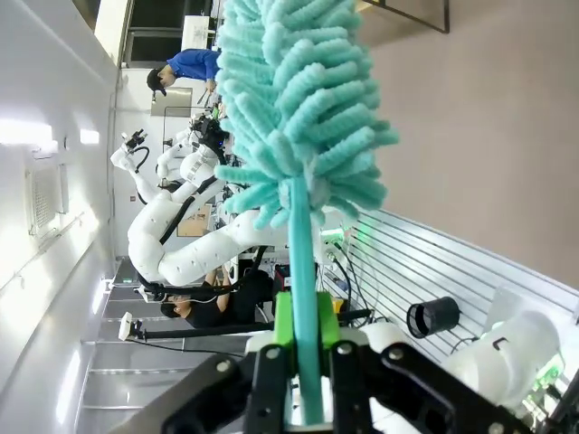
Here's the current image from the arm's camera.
Distance from camera to the point at 98,319 minus distance to the point at 56,102: what is it?
[a] 67 cm [b] 127 cm
[b]
What's the depth to the point at 82,316?
[a] 336 cm [b] 187 cm [c] 603 cm
[a]
Estimate, in the real 3D scene, the distance from the point at 250,235 to the point at 186,67.
[a] 38 cm [b] 204 cm [c] 117 cm [d] 67 cm
[b]
Kindly provide the distance between the point at 501,129 and the point at 56,102.
[a] 235 cm [b] 360 cm [c] 552 cm
[b]
Is the point at 501,129 set back farther from the camera than the point at 190,233?
[a] Yes [b] No
[b]
Compute the norm of the vector from the point at 98,319 to the point at 82,316.
[a] 48 cm [b] 22 cm [c] 230 cm [d] 106 cm
[a]
